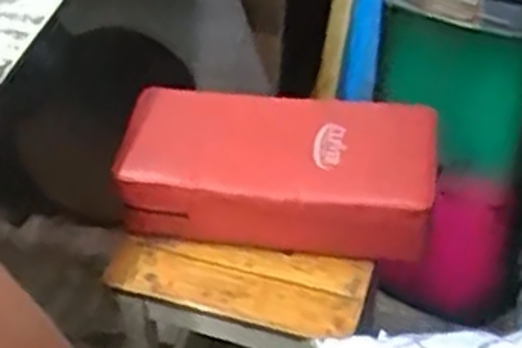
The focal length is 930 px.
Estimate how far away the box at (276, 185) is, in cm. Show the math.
Endpoints: (112, 167), (437, 188)
True span ≈ 43.6 cm
Apparent span = √((437 - 112)² + (188 - 167)²) = 326 px
Depth = focal length · true span / apparent span = 930 · 43.6 / 326 = 124.4 cm
